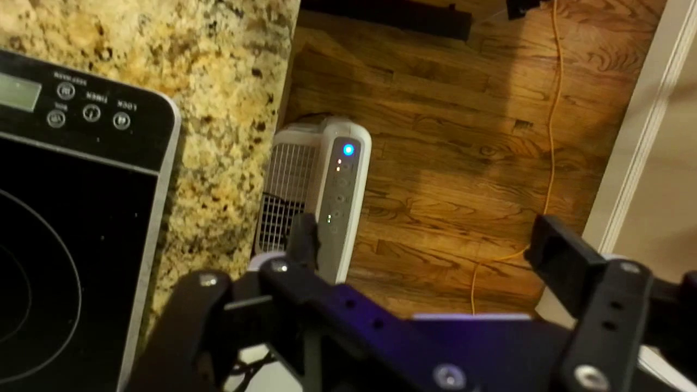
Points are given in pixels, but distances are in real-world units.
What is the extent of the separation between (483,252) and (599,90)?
0.758 metres

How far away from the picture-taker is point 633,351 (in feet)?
0.254

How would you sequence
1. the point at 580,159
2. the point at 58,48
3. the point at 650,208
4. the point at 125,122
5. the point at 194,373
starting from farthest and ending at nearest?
1. the point at 580,159
2. the point at 650,208
3. the point at 58,48
4. the point at 125,122
5. the point at 194,373

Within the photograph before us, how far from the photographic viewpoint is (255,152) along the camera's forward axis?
41.6 cm

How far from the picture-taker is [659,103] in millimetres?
1443

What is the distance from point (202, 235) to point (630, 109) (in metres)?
1.714

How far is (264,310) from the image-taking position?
0.114m

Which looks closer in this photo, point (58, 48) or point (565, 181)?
point (58, 48)

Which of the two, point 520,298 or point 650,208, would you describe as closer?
point 650,208

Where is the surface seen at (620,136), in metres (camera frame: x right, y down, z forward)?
(1.061, -0.237, 1.576)

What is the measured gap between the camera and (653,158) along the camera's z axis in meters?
1.446

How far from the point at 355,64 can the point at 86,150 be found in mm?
1178

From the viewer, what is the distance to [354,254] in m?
1.570

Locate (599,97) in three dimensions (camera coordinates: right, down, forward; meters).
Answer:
(0.950, -0.382, 1.531)

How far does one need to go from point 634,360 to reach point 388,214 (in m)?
1.475

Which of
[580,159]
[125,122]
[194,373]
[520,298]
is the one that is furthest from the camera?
[520,298]

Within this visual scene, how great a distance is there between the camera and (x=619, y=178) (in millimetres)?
1549

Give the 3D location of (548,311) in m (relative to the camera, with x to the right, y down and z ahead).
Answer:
(0.819, 0.474, 1.658)

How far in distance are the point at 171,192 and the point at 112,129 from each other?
0.091 m

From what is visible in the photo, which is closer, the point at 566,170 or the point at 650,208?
the point at 650,208

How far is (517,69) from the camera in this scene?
1472mm

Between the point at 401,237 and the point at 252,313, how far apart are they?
1479mm

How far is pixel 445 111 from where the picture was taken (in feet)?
4.855
